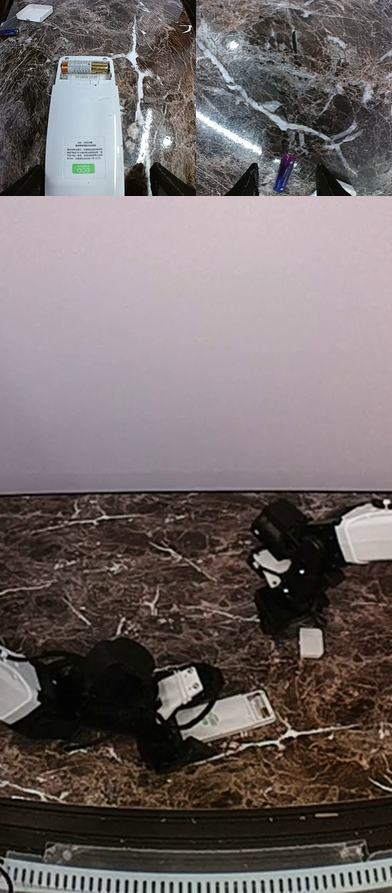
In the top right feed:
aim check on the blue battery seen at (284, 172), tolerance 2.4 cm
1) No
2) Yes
2

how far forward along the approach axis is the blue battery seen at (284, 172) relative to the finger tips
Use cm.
0.6 cm.

